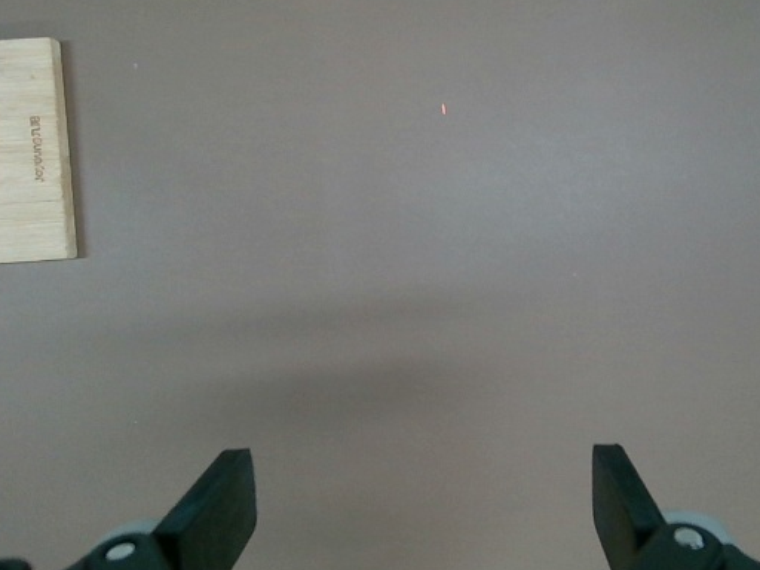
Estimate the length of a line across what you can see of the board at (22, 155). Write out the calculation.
Actual size ≈ 23.5 cm
Opposite edges: (15, 41), (30, 260)
Size in pixels = √((30 - 15)² + (260 - 41)²) = 220 px
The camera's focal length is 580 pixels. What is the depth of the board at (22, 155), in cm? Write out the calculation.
Distance = focal length × actual size / size in pixels = 580 × 23.5 / 220 = 62.0 cm
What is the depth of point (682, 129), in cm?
62.8
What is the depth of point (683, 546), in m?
0.10
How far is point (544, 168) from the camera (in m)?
0.63
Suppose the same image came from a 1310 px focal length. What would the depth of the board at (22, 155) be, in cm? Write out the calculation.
Distance = focal length × actual size / size in pixels = 1310 × 23.5 / 220 = 139.9 cm
